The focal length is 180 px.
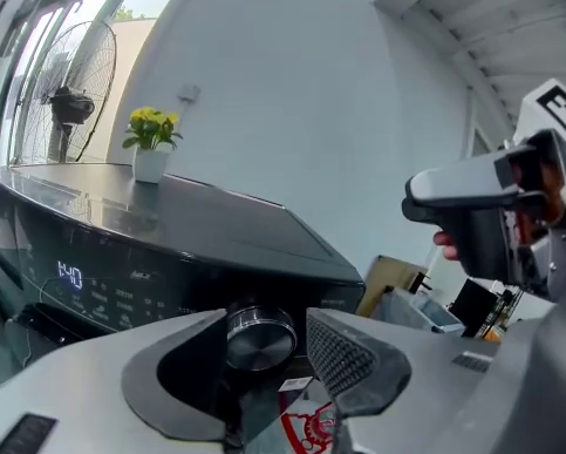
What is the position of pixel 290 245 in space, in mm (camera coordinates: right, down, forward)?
(9, 22, 209)

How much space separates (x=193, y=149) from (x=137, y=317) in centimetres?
83.9

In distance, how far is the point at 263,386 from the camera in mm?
168

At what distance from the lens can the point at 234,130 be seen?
2.495 ft

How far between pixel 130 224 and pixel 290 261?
0.147 meters

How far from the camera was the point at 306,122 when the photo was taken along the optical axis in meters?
0.809

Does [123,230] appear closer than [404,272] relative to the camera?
Yes

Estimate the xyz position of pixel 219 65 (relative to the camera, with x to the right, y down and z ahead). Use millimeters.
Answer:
(-291, -795, 649)

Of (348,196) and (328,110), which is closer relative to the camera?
(328,110)

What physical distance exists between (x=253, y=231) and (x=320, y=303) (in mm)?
115

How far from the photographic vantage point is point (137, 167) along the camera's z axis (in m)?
0.265

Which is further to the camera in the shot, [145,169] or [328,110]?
[328,110]

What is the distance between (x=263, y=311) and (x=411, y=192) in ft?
0.468

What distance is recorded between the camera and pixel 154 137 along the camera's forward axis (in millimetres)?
266

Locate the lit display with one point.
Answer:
(68, 275)

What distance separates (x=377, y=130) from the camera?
88.6 cm

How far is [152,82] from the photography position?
598 mm

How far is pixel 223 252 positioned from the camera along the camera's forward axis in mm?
135
